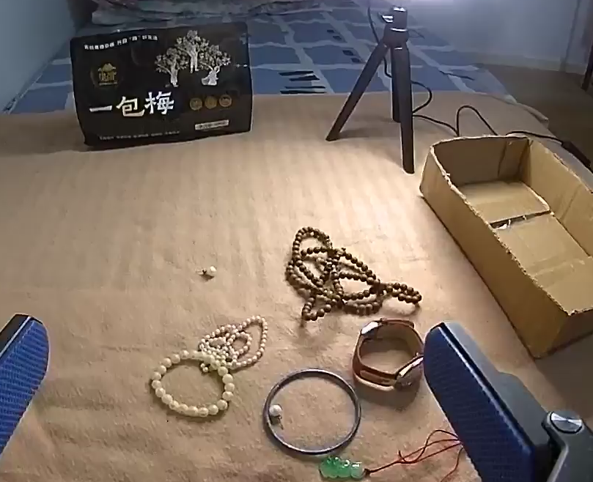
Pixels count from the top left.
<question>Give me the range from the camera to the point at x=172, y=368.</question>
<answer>333mm</answer>
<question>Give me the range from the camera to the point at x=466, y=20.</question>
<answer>1741mm</answer>
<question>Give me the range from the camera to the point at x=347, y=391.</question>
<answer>328mm</answer>
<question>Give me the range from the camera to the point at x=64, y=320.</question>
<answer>352mm</answer>
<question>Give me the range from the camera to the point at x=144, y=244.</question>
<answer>433mm</answer>
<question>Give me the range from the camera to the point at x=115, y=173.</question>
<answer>519mm</answer>
